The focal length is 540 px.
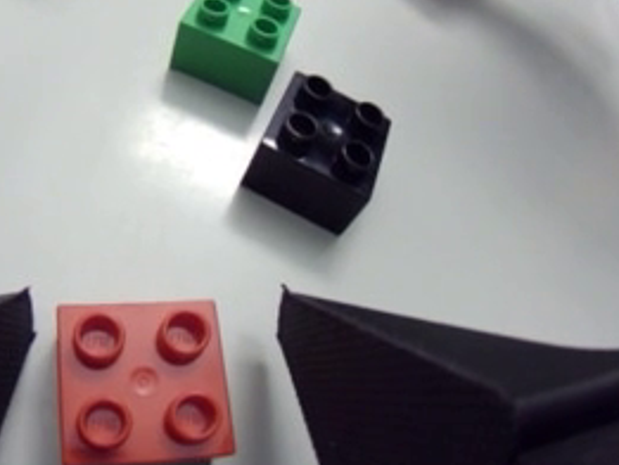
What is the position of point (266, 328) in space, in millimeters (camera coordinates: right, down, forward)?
(-10, 23, 128)

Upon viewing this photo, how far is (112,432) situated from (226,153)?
86 mm

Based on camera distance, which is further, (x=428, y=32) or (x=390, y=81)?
(x=428, y=32)

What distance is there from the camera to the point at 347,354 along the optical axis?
8.6 centimetres

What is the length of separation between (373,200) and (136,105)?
0.075 metres

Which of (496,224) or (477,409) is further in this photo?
(496,224)

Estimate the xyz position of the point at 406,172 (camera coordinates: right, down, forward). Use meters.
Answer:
(0.032, -0.018, 0.172)

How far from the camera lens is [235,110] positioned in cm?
15.7

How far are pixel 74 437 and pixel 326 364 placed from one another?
0.045 meters

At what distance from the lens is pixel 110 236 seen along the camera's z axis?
12.3cm

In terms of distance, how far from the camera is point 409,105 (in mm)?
189

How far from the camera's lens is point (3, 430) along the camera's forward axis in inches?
3.65

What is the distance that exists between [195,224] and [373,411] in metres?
0.074

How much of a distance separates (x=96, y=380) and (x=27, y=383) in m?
0.024

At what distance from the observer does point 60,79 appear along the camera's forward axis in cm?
13.8

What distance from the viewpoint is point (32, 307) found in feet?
0.331

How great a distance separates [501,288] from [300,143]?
0.083 metres

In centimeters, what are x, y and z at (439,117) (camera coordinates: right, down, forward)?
(5.0, -4.0, 19.2)

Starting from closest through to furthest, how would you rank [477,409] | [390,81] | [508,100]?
1. [477,409]
2. [390,81]
3. [508,100]

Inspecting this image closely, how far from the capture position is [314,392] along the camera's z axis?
0.098 metres

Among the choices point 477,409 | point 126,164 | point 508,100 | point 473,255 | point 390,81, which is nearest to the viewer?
point 477,409

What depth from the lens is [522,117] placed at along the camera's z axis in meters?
0.216
